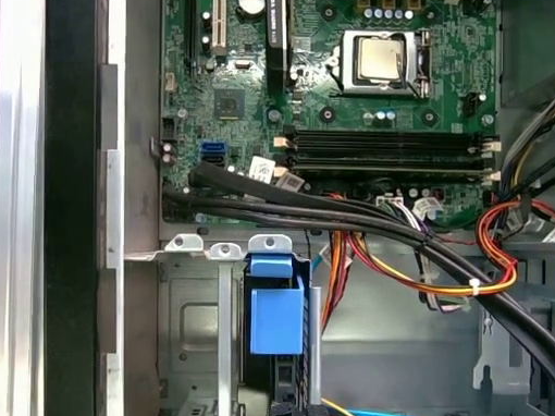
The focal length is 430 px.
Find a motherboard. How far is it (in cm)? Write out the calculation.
Pixel: (355, 92)
Endpoints: (161, 104), (496, 104)
Size in the image = 496 − 161 = 335 px
Actual size ≈ 24.9 cm
Distance = focal length × actual size / size in the image = 430 × 24.9 / 335 = 32.0 cm
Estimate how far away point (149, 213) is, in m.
0.290
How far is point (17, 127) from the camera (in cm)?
32.9
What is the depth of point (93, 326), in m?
0.156
